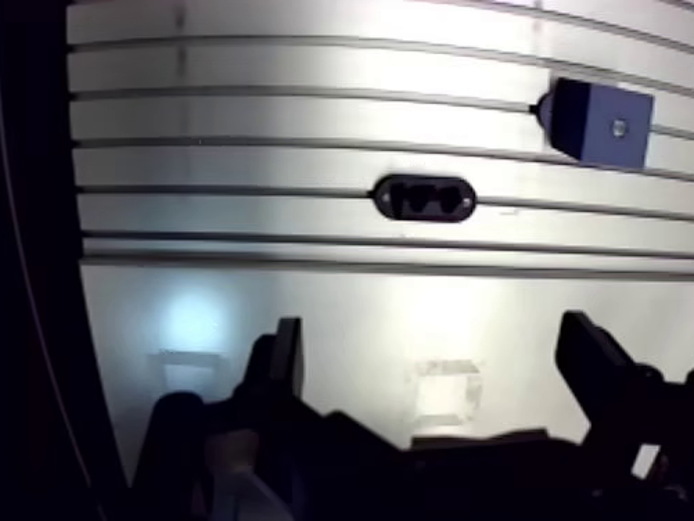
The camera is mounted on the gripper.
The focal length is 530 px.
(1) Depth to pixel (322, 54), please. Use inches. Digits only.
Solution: 18.6
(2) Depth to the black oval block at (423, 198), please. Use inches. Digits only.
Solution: 20.2
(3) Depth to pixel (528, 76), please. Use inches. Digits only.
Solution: 19.2
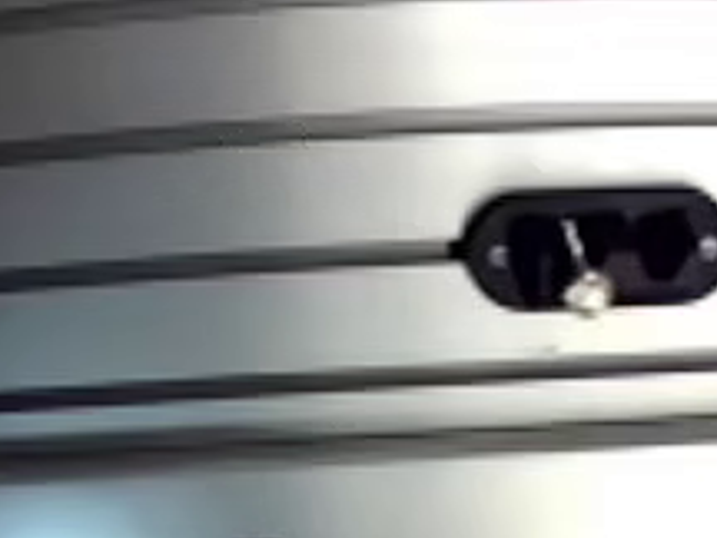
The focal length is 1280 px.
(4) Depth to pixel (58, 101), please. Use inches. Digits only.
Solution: 18.3
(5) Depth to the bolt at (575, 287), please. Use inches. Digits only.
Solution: 17.3
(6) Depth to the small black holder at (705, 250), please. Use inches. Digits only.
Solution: 18.7
